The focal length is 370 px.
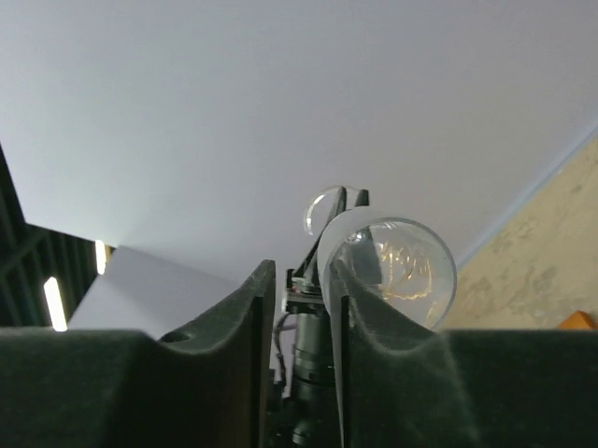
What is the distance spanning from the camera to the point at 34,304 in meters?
2.74

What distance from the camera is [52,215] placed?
41.93 inches

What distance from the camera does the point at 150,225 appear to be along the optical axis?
3.384ft

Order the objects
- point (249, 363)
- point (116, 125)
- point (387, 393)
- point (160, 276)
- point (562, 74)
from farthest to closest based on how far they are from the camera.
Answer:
point (160, 276) → point (116, 125) → point (562, 74) → point (249, 363) → point (387, 393)

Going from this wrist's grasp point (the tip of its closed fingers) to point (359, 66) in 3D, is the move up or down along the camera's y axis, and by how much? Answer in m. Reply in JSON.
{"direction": "up", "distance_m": 0.317}

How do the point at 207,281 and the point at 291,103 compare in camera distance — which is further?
the point at 207,281

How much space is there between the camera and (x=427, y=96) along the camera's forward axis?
0.70m

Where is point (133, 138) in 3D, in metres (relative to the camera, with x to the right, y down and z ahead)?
(-0.397, -0.209, 0.842)

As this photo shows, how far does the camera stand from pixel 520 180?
0.79 metres

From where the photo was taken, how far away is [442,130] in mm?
738

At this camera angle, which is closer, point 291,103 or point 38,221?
point 291,103

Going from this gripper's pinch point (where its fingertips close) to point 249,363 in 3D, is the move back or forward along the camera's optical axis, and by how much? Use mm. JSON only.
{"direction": "back", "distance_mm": 69}

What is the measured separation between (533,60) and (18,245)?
2989 millimetres

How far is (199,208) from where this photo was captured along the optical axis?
967 mm

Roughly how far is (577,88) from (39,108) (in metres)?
1.10

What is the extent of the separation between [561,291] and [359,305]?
0.69 meters

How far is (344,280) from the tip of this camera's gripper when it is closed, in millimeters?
34

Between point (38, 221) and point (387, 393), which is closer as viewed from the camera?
point (387, 393)

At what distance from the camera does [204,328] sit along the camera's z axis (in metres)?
0.08

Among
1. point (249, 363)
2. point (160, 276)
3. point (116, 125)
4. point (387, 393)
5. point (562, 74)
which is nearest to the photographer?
point (387, 393)

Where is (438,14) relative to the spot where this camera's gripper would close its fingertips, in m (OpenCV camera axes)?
(0.223, -0.373, 0.455)

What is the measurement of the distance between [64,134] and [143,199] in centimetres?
23.0

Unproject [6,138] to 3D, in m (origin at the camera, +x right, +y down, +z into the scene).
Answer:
(-0.732, -0.221, 0.886)

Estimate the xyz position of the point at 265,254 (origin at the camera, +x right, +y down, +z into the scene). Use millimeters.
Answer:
(-113, 73, 1056)

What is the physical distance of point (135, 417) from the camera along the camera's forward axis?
35mm

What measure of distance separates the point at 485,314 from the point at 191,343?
2.790 ft

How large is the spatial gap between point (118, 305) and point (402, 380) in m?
1.10
